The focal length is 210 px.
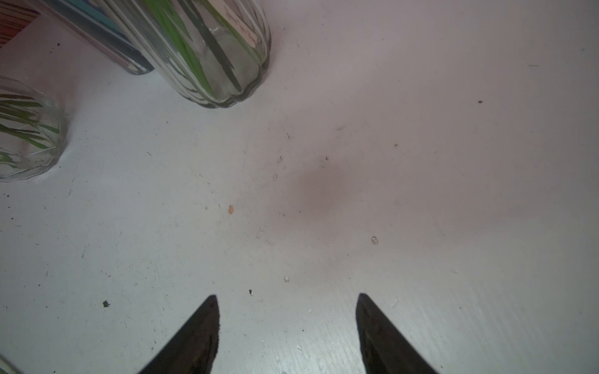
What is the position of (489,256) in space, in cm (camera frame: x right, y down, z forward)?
(13.8, 4.5, 14.5)

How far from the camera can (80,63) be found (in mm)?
278

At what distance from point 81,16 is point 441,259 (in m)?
0.34

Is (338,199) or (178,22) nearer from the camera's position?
(178,22)

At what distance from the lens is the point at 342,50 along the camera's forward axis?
189 mm

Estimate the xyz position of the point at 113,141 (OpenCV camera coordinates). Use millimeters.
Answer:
(-205, -49, 245)

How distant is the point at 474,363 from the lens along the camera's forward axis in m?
0.14

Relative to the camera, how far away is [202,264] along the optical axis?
197mm

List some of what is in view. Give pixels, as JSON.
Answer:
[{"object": "ribbed glass vase", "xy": [220, 49]}, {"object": "faceted vase", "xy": [26, 129]}]

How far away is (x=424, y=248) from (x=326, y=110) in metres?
0.13

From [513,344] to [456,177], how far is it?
0.11 m

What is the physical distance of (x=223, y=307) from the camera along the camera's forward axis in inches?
7.38

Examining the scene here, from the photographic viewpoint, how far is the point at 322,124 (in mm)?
185

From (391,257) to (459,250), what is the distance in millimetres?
46

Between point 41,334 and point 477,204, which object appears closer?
point 477,204

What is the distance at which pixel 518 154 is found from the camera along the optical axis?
147 mm

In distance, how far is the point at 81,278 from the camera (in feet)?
0.76

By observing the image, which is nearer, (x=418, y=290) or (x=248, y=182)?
(x=418, y=290)
